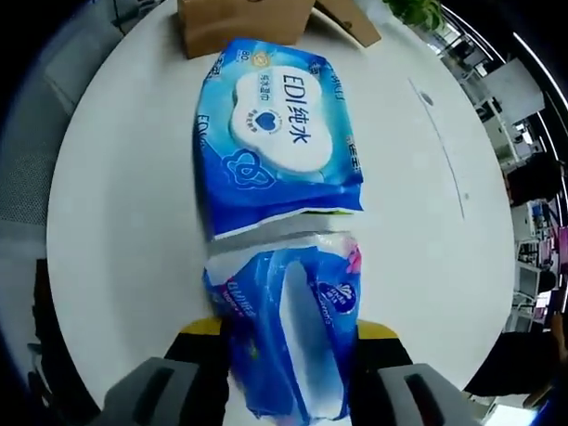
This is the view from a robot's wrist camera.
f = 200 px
How far back from the lens is point (x=404, y=231)? 17.8 centimeters.
Checking: how far is point (x=243, y=77) from point (x=404, y=231)? 21.0 centimeters.
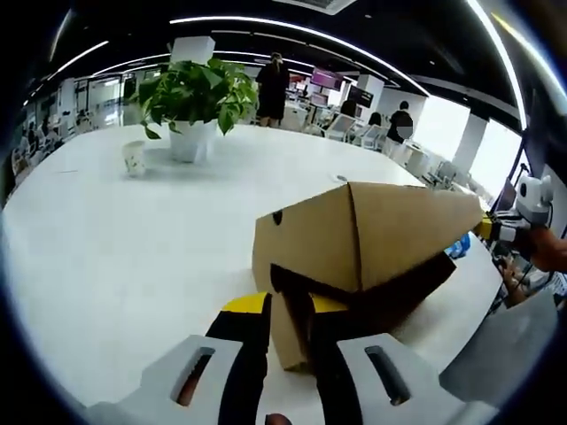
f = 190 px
How far back from the lens is point (x=334, y=203)? 8.1 centimeters.
Checking: how far is point (x=340, y=340) from point (x=294, y=253)? 6.5 centimeters.
